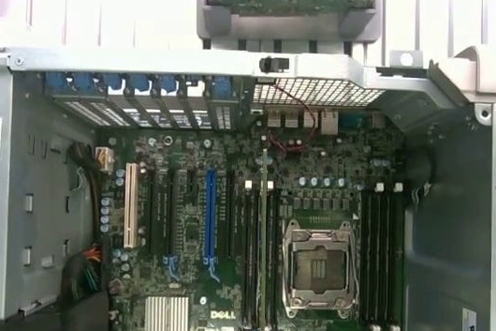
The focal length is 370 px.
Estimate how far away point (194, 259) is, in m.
0.390
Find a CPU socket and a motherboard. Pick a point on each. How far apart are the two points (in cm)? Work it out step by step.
CPU socket: pixel (320, 269), depth ≈ 39.0 cm
Motherboard: pixel (235, 232), depth ≈ 39.1 cm
Offset across the image ≈ 9.8 cm
Depth offset = 39.1 − 39.0 = 0.1 cm
Total distance = √(offset across the image² + depth offset²) = √(9.8² + 0.1²) = 9.8 cm
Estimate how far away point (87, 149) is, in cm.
34.1
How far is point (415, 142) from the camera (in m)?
0.373
